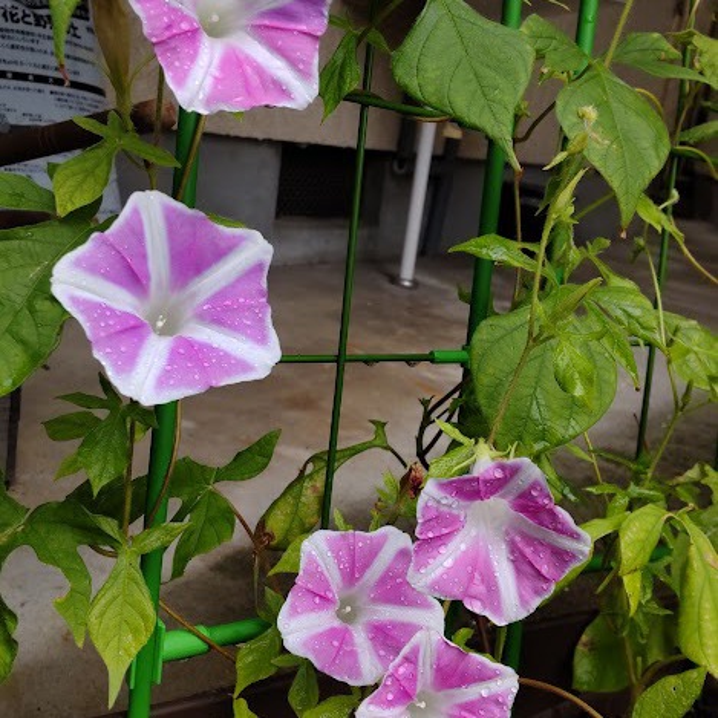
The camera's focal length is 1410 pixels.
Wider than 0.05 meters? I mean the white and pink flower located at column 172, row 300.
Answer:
yes
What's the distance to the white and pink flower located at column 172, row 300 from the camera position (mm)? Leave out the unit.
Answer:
610
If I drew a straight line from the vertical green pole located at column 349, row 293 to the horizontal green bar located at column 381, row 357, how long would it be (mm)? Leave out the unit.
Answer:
49
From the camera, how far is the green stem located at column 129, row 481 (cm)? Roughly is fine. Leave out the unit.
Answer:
69
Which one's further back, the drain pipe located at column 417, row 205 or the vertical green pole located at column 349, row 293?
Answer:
drain pipe
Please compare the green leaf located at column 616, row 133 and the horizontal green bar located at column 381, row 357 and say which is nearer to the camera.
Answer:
green leaf
